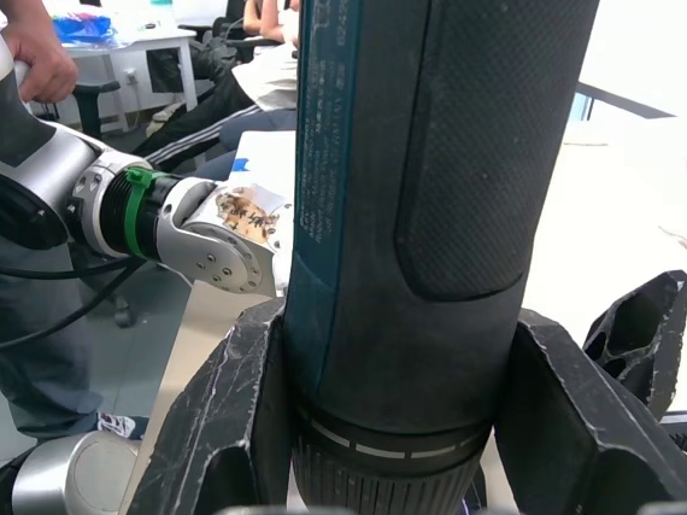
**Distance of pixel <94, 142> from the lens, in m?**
0.289 m

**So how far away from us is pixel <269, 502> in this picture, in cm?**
6.3 cm

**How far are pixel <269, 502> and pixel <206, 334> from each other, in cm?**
24.4 cm

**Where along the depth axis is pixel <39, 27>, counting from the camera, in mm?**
627 mm

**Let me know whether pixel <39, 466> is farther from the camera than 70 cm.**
no

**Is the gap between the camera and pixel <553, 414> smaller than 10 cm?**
yes

